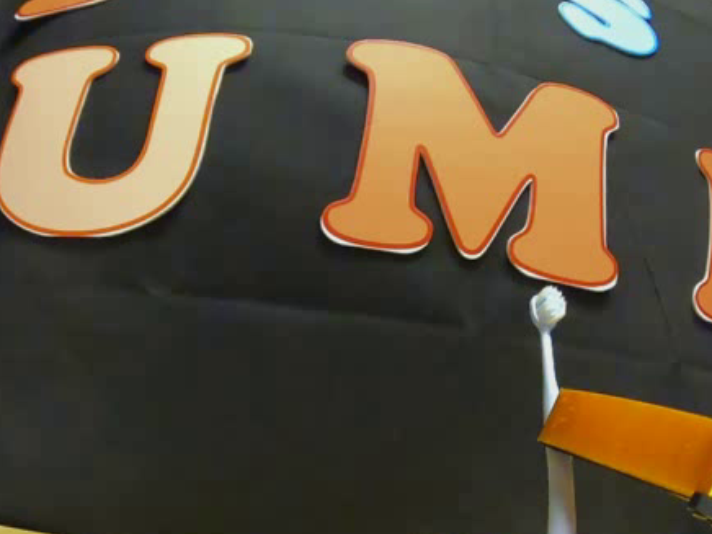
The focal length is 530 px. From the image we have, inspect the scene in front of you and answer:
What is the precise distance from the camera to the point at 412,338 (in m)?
0.606

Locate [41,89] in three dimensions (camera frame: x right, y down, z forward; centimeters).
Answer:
(-40.2, -30.9, 58.7)

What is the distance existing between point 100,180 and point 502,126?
0.511 m

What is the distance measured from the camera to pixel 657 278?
68.4 cm

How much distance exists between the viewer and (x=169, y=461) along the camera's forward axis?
530mm

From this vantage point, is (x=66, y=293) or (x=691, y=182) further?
(x=691, y=182)

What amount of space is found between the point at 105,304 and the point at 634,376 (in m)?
0.690

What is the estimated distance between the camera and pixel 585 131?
70.5cm

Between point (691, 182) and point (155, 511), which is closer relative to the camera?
point (155, 511)

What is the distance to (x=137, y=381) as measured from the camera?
0.541 m

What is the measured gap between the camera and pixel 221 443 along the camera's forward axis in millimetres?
544

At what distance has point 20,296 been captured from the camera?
534 mm

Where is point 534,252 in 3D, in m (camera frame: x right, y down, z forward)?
(0.226, -0.031, 0.644)

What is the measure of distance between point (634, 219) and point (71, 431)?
0.818 meters

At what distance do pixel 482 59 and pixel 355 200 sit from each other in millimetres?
330

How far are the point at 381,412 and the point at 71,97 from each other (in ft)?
1.998

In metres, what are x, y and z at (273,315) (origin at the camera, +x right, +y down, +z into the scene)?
(-0.092, 0.061, 0.581)

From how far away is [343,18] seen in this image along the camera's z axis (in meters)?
0.669

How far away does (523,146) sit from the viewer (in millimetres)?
674

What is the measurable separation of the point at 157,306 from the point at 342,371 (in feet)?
0.747
